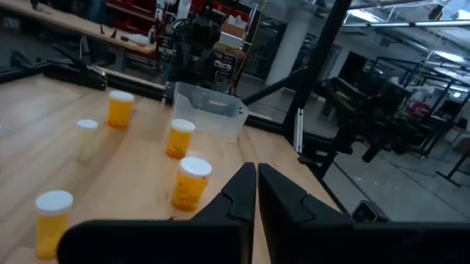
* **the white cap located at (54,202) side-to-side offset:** Left 17 centimetres
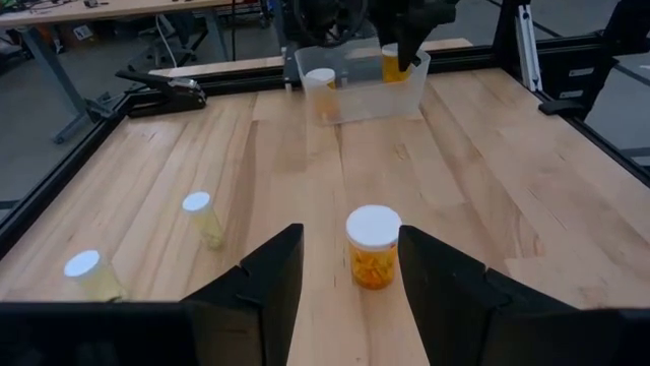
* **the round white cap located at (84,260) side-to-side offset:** Left 21 centimetres
